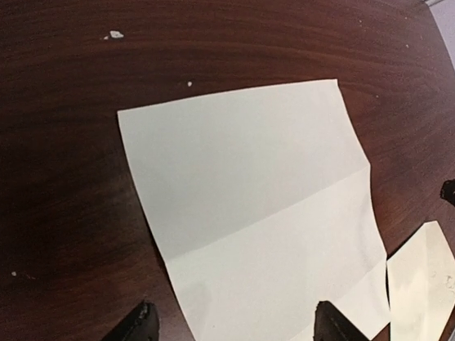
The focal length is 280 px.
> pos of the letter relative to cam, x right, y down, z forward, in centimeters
(1.6, 3.1, 16.9)
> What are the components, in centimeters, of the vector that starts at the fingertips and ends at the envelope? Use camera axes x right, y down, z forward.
(24.5, 9.6, 18.5)
